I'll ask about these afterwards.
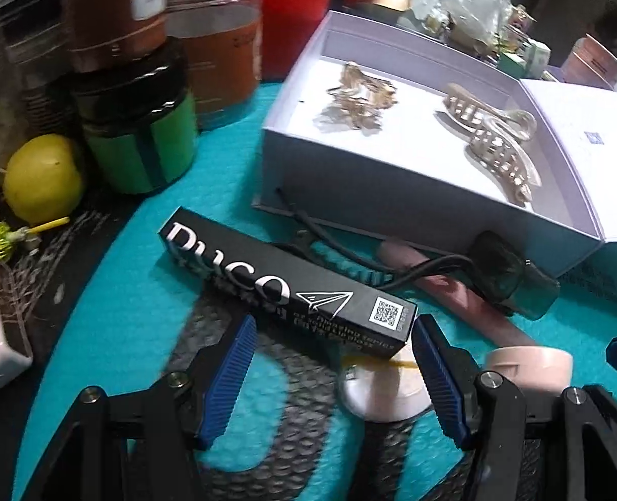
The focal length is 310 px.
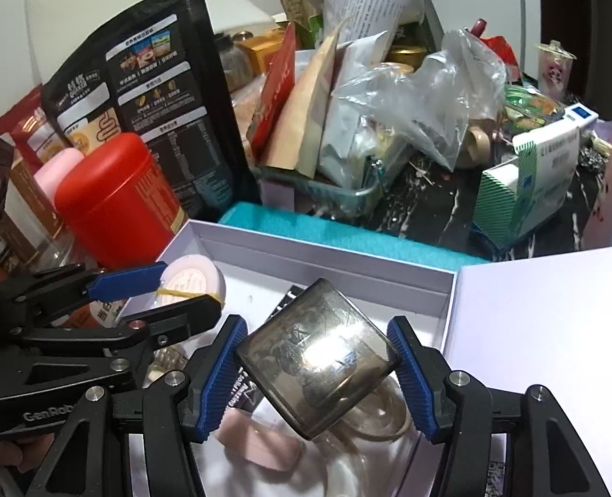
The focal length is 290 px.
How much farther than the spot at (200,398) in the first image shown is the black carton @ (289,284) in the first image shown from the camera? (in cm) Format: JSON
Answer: {"estimate_cm": 5}
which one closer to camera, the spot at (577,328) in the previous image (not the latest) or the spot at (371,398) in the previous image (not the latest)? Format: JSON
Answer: {"estimate": "spot at (371,398) in the previous image (not the latest)"}
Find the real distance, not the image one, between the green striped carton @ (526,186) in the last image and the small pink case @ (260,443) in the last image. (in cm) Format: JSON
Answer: {"estimate_cm": 24}
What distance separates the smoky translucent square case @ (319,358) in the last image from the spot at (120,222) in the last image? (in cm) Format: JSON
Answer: {"estimate_cm": 19}
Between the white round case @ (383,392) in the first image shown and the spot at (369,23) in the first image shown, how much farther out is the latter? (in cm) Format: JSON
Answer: {"estimate_cm": 12}
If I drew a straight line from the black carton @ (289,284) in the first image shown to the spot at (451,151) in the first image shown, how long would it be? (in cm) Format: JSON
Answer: {"estimate_cm": 20}
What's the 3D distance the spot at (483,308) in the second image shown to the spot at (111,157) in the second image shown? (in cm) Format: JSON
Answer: {"estimate_cm": 26}
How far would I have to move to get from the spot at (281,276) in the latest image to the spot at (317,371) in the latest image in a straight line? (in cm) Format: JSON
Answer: {"estimate_cm": 16}
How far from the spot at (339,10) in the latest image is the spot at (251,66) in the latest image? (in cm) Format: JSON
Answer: {"estimate_cm": 16}
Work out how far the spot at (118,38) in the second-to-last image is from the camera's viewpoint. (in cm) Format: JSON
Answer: {"estimate_cm": 10}
